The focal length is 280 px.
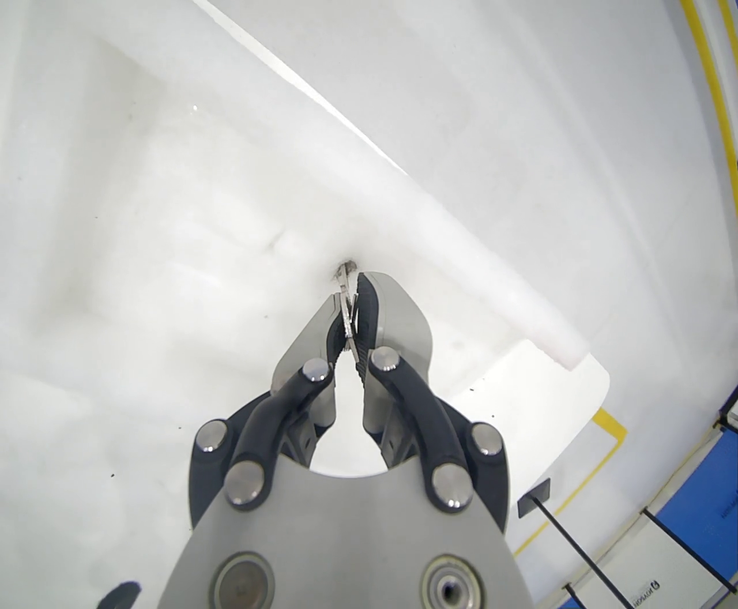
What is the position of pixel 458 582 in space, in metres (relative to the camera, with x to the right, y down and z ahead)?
(0.019, 0.052, 0.045)

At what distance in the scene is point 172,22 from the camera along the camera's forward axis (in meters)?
0.119

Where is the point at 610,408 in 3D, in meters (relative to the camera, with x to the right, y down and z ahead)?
(1.674, 0.745, 1.664)

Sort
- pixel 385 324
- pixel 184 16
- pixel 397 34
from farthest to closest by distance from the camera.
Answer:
pixel 397 34 → pixel 184 16 → pixel 385 324

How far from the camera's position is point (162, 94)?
12.8cm

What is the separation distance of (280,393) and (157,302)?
115 mm

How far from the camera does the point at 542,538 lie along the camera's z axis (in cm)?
211.0

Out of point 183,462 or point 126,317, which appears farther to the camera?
point 183,462

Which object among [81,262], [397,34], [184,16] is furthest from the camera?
[397,34]

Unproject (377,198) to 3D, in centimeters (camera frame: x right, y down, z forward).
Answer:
(1.3, -6.0, 17.2)

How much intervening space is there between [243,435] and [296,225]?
0.397ft

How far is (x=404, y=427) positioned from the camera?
0.240 ft

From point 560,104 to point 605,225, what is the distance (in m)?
0.566

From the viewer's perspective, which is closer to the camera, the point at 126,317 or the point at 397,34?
the point at 126,317

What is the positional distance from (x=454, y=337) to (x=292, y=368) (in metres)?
0.167

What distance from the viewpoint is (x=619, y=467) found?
6.804 ft

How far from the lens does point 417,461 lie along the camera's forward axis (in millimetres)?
63

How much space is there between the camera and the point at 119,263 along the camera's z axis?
0.144 meters

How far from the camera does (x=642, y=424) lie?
192.5 cm

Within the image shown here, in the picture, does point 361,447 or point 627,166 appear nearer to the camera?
point 361,447

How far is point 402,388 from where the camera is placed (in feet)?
0.251

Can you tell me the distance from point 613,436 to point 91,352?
9.215ft

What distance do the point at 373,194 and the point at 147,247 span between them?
0.130 m
